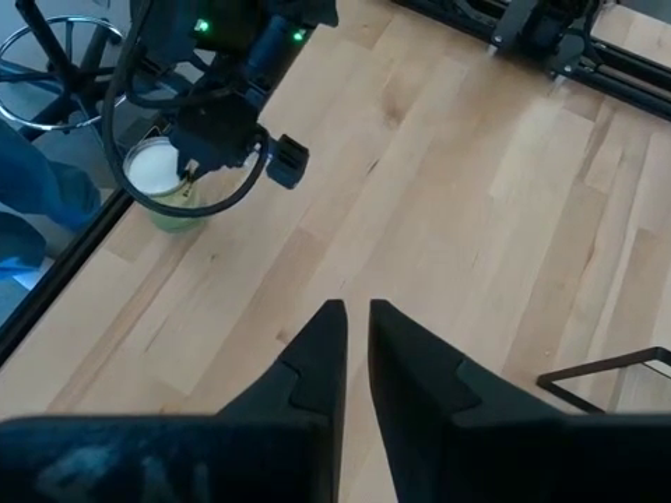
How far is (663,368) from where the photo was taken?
1.159 feet

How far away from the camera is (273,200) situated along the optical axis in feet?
1.847

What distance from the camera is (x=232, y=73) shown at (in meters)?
0.351

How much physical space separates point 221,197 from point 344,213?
15.4cm

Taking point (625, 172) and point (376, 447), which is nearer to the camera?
point (376, 447)

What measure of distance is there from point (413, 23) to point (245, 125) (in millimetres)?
462

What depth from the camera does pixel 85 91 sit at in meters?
1.410

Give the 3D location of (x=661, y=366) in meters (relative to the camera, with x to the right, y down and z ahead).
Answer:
(0.246, 0.087, 0.352)

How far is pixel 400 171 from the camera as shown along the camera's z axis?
0.595 meters

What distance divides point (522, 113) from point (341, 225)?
31.6cm

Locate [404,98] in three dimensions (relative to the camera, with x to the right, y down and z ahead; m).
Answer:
(0.096, -0.215, 0.641)

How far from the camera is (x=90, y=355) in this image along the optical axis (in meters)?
0.474

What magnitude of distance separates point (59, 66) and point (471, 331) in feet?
4.683

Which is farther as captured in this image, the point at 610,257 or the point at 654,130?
the point at 654,130

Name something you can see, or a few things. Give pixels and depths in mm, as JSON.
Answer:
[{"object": "stool", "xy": [65, 56], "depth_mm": 1315}]

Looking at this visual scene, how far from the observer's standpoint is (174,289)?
509 mm

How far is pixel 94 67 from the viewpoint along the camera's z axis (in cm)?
145.8

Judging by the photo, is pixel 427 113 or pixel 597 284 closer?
pixel 597 284
